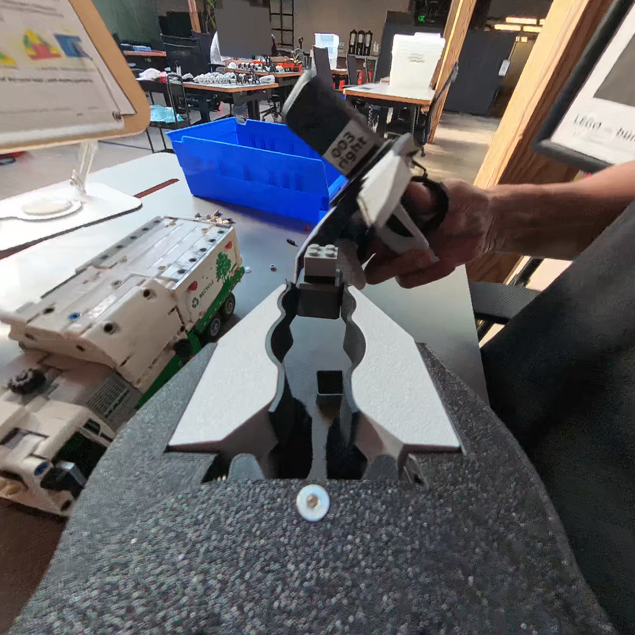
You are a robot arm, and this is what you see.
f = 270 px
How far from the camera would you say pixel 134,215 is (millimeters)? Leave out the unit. 447
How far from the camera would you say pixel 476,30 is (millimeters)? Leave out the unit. 4952
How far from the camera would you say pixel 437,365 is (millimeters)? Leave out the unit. 86
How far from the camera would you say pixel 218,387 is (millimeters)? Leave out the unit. 78
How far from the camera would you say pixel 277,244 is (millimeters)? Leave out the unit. 412
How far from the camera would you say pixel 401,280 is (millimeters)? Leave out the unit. 249
